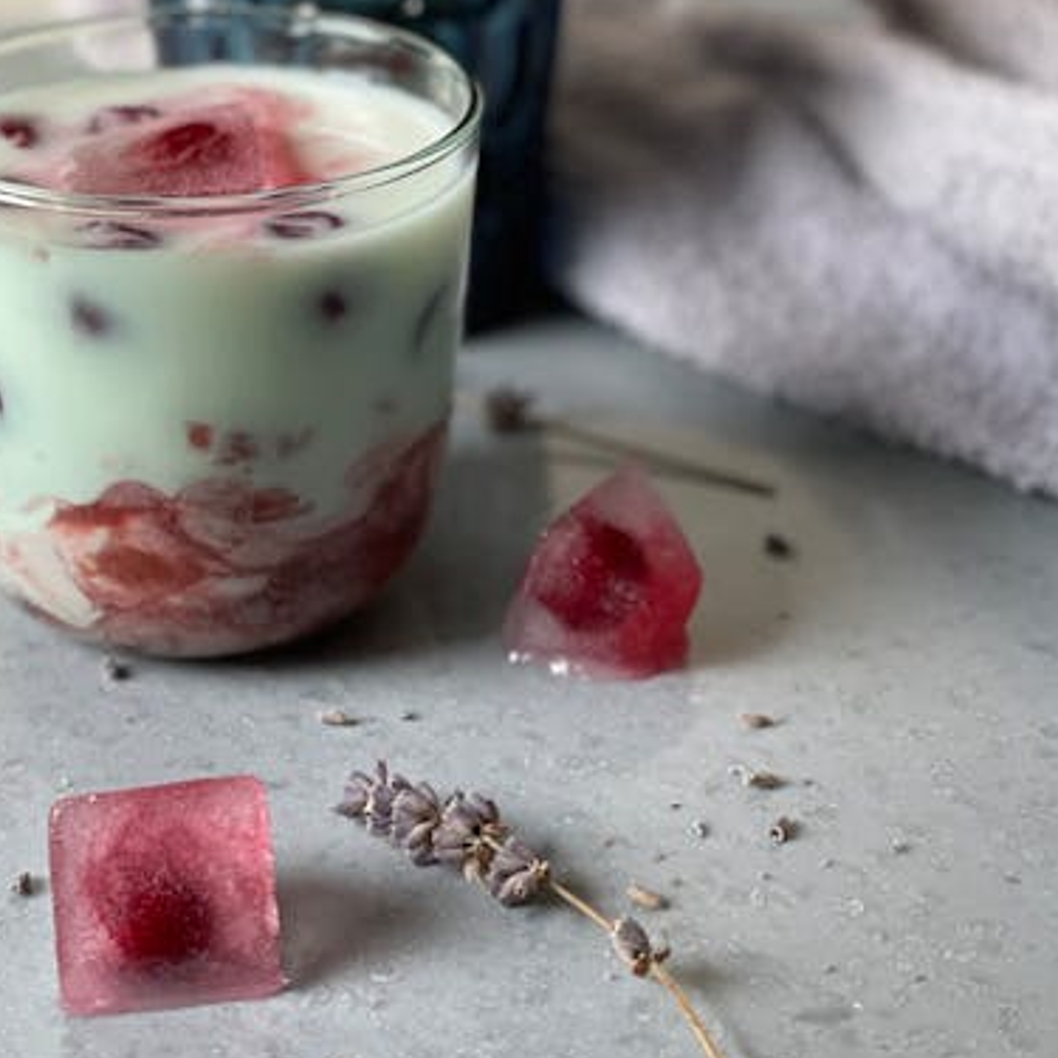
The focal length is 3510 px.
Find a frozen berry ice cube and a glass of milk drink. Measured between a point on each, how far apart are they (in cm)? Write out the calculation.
Frozen berry ice cube: pixel (165, 895), depth ≈ 45.3 cm
Glass of milk drink: pixel (190, 311), depth ≈ 47.9 cm
Gap in the image plane ≈ 7.5 cm
Depth gap = 47.9 - 45.3 = 2.6 cm
Straight-line distance = sqrt(gap in the image plane^2 + depth gap^2) = sqrt(7.5^2 + 2.6^2) = 7.9 cm
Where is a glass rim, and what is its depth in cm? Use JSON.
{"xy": [187, 204], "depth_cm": 47.4}
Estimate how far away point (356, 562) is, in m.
0.511
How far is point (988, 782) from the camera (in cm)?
49.4
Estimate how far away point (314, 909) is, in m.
0.468
